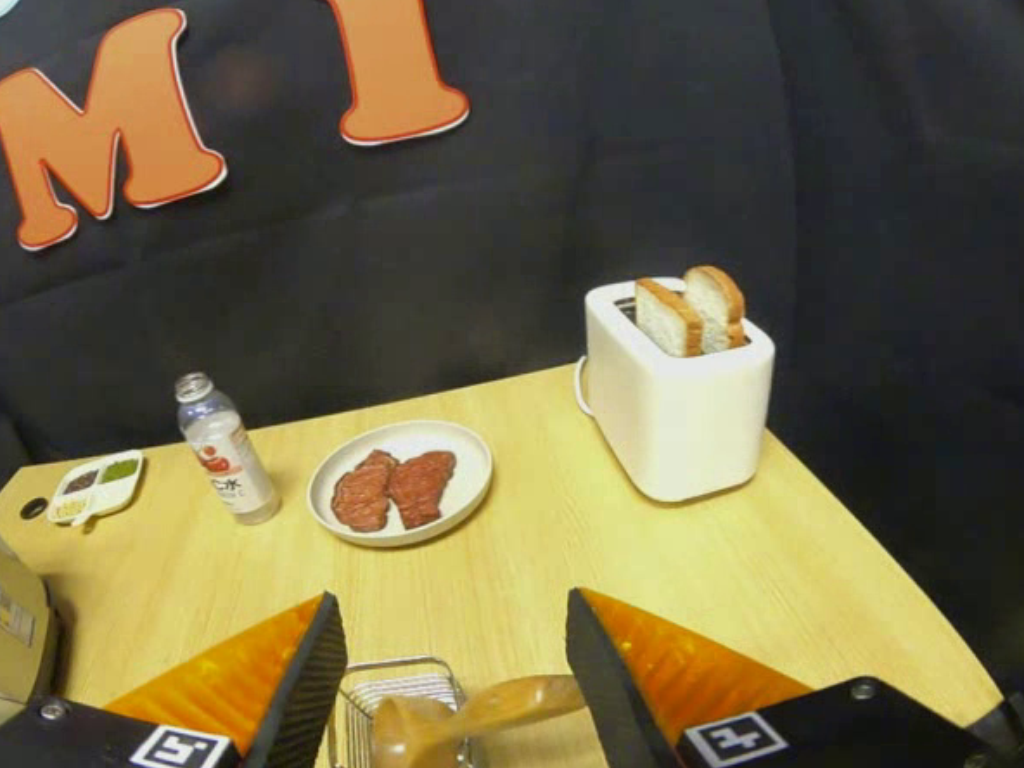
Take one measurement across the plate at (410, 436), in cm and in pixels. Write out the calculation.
Real size ≈ 19.5 cm
Edge pixels: (312, 509), (492, 458)
Size in the image = √((492 - 312)² + (509 - 458)²) = 187 px
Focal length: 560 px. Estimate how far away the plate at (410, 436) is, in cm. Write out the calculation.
Depth = focal length · real size / size in the image = 560 · 19.5 / 187 = 58.4 cm
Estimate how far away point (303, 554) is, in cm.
49.7
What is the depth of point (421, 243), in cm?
69.0
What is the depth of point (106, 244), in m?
0.654
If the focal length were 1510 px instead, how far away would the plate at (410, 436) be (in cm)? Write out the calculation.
Depth = focal length · real size / size in the image = 1510 · 19.5 / 187 = 157.5 cm
